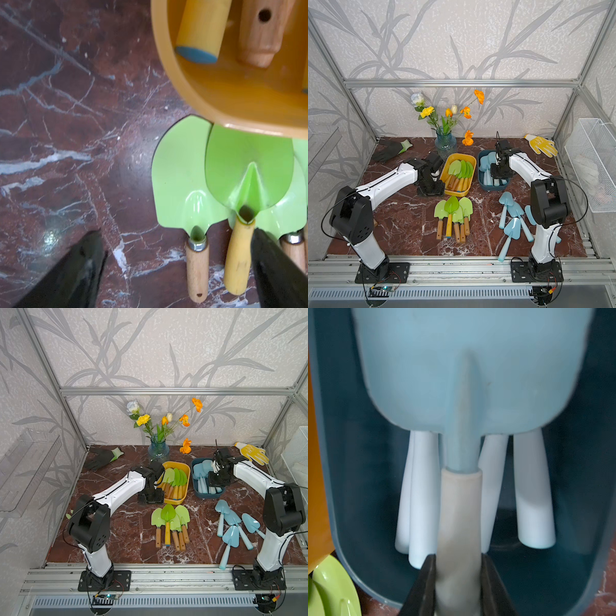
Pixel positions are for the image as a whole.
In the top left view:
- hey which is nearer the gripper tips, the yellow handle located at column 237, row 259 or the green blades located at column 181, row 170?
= green blades
